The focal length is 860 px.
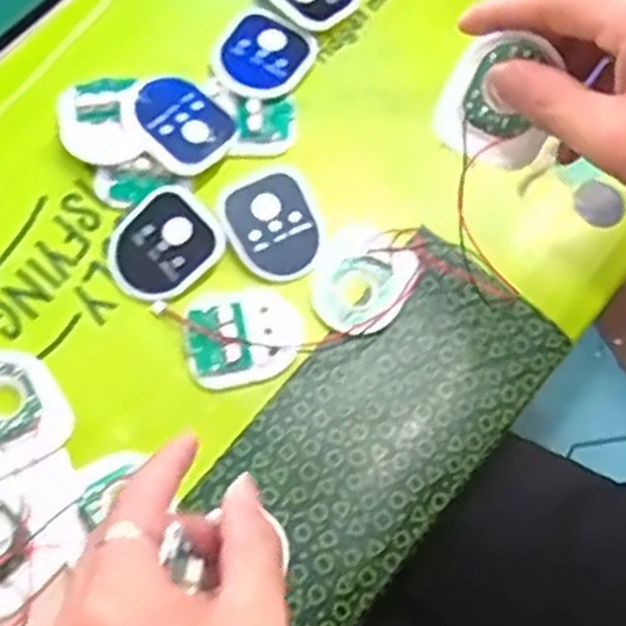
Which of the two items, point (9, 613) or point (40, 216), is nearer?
point (9, 613)

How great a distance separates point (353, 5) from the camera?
1.690ft

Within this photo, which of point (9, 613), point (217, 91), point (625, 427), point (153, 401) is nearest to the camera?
point (9, 613)

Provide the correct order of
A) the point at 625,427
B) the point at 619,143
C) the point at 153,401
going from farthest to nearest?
the point at 625,427
the point at 153,401
the point at 619,143

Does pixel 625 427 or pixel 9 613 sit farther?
pixel 625 427

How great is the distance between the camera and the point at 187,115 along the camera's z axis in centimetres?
46.8

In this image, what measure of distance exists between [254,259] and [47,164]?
0.414 ft

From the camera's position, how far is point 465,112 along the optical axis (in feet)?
1.22

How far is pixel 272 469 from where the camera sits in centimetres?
42.5

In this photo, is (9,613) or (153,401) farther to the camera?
(153,401)

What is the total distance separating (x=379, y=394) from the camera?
17.33 inches

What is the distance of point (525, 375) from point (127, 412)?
0.673 ft

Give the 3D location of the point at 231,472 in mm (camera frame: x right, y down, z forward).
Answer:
(-40, 79, 424)

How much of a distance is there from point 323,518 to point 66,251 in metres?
0.19

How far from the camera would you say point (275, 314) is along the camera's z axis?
446 mm

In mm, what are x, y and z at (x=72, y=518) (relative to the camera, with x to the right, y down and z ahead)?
(-113, 97, 406)

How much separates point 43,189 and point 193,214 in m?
0.08

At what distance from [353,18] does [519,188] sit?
0.14 meters

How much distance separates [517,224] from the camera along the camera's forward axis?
0.48 meters

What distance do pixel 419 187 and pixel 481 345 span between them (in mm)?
93

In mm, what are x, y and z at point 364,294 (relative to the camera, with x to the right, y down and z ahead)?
(27, -10, 452)

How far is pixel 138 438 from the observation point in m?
0.42

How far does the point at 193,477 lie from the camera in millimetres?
417
